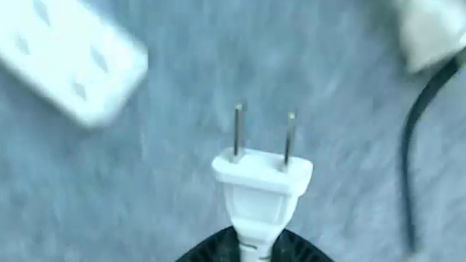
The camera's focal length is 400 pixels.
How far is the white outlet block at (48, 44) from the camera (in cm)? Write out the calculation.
Physical size ≈ 3.3 cm
Edge pixels: (22, 79), (83, 1)
Size in pixels = sqrt((83 - 22)^2 + (79 - 1)^2) = 99 px
Distance from the camera = focal length * physical size / size in pixels = 400 * 3.3 / 99 = 13.3 cm
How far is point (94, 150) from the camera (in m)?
0.156
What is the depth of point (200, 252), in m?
0.114
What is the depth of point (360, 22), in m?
0.153
